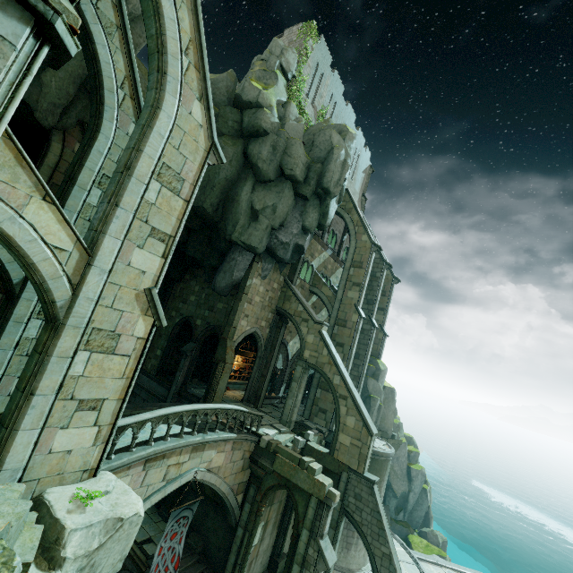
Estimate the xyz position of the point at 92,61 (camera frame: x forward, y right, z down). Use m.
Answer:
(10.65, -7.20, -8.37)

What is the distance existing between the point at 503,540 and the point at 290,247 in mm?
91465

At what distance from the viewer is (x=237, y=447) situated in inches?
584

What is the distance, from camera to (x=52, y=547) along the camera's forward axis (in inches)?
256

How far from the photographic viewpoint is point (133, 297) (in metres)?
8.80

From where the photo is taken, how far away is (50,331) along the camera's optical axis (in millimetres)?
7320

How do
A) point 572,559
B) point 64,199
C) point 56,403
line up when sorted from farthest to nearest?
point 572,559, point 64,199, point 56,403

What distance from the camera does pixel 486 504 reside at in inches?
3098

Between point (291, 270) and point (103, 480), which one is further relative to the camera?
point (291, 270)

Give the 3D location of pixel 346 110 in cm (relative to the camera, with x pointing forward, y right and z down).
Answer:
(3080, 650, -1891)

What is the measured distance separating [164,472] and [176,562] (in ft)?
15.2

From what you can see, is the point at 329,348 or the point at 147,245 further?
the point at 329,348

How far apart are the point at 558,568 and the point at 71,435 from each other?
97.0 meters

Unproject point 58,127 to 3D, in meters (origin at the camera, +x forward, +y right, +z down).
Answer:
(14.40, -11.45, -7.99)

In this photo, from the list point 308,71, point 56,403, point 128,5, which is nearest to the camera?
point 56,403

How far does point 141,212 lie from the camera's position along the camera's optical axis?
28.2ft

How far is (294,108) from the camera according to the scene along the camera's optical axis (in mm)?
21344

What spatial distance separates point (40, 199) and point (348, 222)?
2377 cm

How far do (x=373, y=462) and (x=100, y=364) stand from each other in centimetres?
2027

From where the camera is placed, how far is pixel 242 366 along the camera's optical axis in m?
26.7

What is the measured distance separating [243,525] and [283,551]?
6603mm

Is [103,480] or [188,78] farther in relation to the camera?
[188,78]

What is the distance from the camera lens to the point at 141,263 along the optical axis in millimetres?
8852
